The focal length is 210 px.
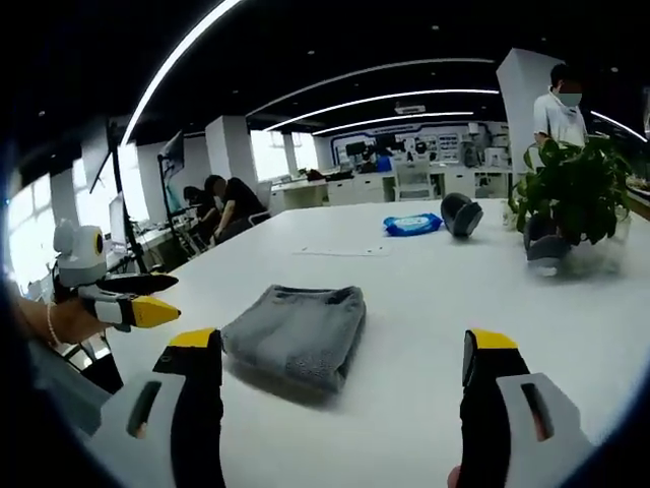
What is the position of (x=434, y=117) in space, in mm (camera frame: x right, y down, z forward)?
(2935, -3585, 5229)

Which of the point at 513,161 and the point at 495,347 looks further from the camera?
the point at 513,161

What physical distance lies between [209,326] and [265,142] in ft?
20.951

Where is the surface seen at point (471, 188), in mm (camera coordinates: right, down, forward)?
(1701, -611, 2264)

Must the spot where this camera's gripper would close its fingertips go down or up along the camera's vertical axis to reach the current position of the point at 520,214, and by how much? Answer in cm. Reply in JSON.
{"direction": "up", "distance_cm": 11.6}

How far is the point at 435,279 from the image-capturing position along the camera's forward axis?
1.242ft

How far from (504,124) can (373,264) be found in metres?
6.189

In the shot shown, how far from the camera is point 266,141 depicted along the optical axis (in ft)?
18.722

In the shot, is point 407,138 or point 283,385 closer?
point 283,385

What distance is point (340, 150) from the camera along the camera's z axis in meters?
6.610

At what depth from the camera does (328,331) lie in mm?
247

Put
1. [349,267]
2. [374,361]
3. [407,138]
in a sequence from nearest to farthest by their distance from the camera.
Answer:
[374,361] < [349,267] < [407,138]

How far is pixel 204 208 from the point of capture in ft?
8.781

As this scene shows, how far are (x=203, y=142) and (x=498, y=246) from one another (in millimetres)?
6082

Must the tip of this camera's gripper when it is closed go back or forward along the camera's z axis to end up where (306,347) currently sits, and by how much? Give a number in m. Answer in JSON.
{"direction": "forward", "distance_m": 0.095}

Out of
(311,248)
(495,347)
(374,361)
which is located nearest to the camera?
(495,347)

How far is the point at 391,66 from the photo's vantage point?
2.967 m

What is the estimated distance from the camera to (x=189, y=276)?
0.580m

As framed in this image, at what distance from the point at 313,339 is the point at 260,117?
639.2 cm

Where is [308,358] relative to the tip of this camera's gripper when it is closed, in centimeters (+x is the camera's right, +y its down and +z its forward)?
(-4.1, 7.5, 7.7)

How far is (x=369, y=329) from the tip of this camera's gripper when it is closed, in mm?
184

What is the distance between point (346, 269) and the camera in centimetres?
48.2

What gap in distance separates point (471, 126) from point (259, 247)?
637.9cm

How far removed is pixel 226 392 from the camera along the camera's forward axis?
195 mm

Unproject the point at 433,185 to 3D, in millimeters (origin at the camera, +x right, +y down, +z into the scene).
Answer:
(1260, -671, 2536)

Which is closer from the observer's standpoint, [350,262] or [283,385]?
[283,385]

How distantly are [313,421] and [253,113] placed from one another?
19.175ft
